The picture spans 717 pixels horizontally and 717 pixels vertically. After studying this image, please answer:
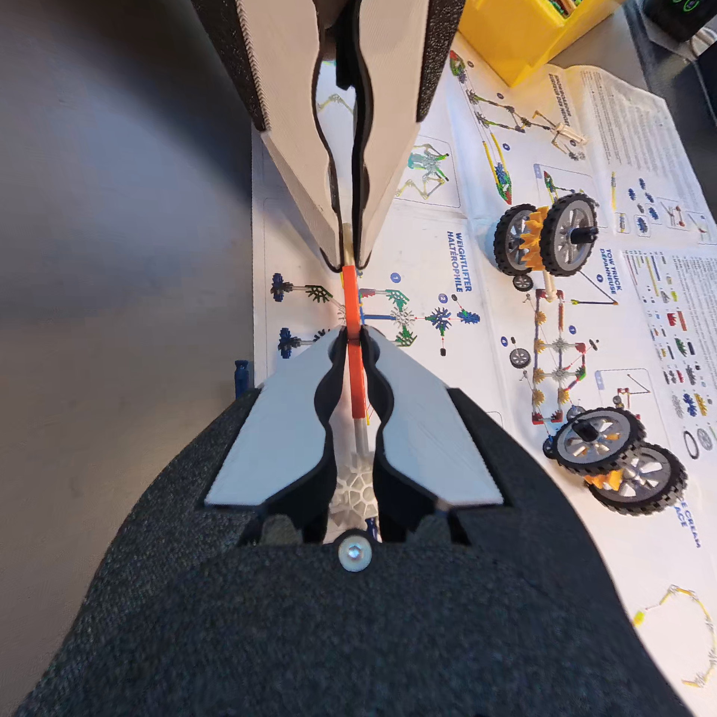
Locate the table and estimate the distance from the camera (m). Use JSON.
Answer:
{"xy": [117, 272], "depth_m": 0.141}

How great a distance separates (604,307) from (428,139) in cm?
18.2

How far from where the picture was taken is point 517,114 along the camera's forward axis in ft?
0.834

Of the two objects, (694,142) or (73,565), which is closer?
(73,565)

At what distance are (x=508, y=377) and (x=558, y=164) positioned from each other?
20.1 cm

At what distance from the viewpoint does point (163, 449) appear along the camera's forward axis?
130 millimetres

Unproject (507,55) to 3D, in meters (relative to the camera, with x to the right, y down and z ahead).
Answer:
(0.120, -0.244, 0.242)

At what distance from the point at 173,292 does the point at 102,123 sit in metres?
0.098

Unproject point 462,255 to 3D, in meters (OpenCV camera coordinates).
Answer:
(0.070, -0.070, 0.203)

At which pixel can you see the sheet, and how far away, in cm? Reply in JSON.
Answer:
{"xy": [468, 366], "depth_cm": 18.4}

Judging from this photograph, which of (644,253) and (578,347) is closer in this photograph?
(578,347)

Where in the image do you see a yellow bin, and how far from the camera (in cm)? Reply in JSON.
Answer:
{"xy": [515, 43], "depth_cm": 23.2}

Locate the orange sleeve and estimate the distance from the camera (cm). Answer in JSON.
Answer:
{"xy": [353, 307], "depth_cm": 14.5}

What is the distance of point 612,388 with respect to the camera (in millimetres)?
214

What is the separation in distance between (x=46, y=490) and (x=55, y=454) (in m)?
0.013

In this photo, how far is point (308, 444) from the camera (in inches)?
2.99

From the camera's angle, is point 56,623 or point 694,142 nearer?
point 56,623

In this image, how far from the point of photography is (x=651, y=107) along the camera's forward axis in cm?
32.0

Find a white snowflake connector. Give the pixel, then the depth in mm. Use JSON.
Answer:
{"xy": [355, 492], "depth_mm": 148}

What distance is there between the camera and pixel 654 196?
284mm

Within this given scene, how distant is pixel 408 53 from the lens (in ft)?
0.353

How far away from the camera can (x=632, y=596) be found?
0.177 meters
